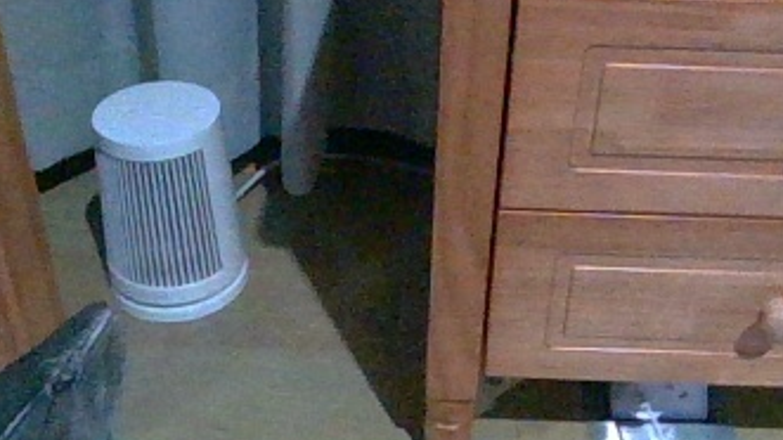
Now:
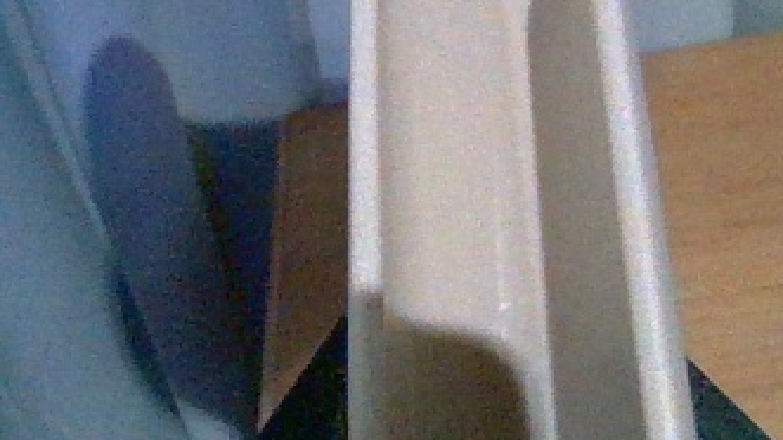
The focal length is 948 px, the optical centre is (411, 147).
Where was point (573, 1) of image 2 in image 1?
out of view
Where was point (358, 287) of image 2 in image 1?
moved
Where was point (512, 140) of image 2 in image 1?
out of view
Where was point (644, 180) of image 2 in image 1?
out of view
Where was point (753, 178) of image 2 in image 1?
out of view
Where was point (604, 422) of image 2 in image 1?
out of view
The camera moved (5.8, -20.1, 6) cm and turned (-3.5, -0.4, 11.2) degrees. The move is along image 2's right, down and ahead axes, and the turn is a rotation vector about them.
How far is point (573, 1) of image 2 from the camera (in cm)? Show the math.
Match in image 1: out of view, so can't triangulate
Depth ≈ 9.6 cm
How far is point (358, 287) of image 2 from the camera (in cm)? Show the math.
Match in image 1: it moved, so can't triangulate
Depth ≈ 8.2 cm
